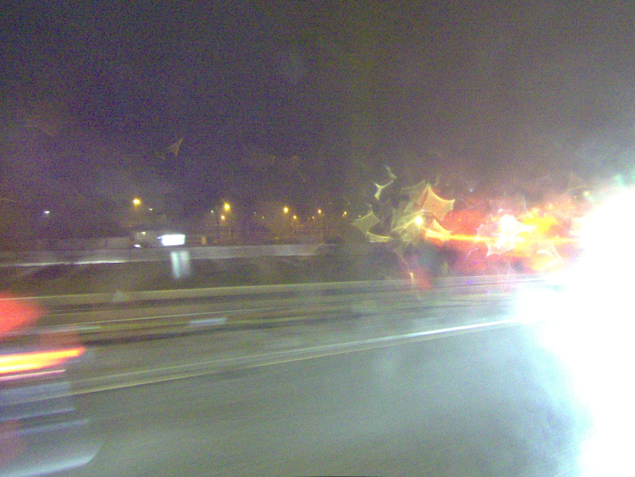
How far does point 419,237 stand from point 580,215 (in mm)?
16423

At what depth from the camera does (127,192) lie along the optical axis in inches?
414

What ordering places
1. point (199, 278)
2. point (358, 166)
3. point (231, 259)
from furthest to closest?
point (231, 259), point (199, 278), point (358, 166)

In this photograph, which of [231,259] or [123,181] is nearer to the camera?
[231,259]

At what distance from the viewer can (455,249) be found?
13.7 m

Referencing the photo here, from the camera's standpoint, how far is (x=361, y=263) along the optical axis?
7.33 meters

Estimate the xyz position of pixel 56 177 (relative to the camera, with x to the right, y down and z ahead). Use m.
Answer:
(-6.78, -1.54, 10.69)

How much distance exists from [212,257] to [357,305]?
166 inches

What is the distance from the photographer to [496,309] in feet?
24.9

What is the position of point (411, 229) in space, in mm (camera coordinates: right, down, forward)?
(3257, -304, 13226)

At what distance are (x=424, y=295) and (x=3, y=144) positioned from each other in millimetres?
9984

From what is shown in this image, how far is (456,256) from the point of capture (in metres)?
14.3

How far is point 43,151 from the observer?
998cm

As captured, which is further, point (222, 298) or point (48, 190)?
point (48, 190)

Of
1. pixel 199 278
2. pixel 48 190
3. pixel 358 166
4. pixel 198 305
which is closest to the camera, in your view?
pixel 198 305

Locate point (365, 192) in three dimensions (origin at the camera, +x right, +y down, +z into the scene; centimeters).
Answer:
(90, -81, 722)

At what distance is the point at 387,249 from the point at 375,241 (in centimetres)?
62

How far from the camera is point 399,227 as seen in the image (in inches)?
505

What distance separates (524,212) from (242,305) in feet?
70.8

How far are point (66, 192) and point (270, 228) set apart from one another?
5544 millimetres

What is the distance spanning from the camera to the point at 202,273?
9435 millimetres

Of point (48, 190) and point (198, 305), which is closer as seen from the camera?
point (198, 305)

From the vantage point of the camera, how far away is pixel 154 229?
34.3 feet
